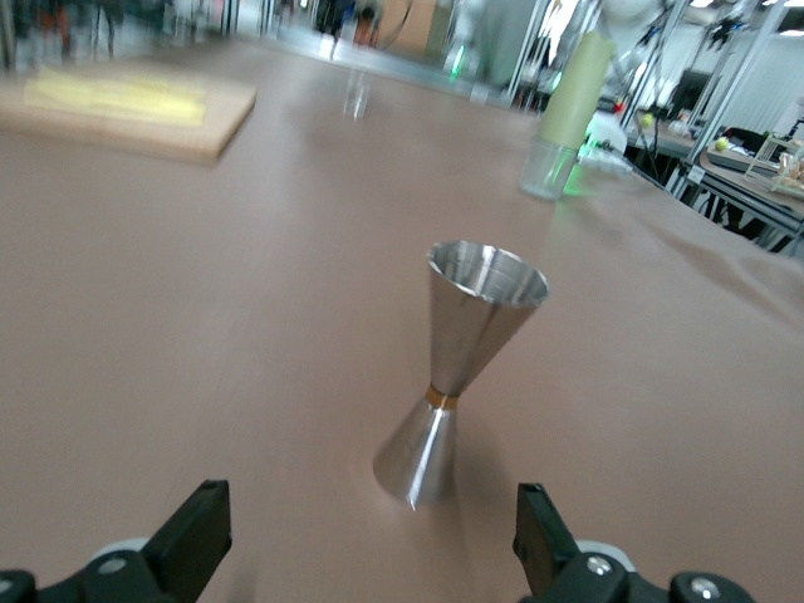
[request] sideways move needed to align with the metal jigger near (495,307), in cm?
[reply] right 4.1
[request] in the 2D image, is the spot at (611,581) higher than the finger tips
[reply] no
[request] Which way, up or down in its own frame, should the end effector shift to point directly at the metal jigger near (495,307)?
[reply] up
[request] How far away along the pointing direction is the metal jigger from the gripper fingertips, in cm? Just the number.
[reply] 0.9
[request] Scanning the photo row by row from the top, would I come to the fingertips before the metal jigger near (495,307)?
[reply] no
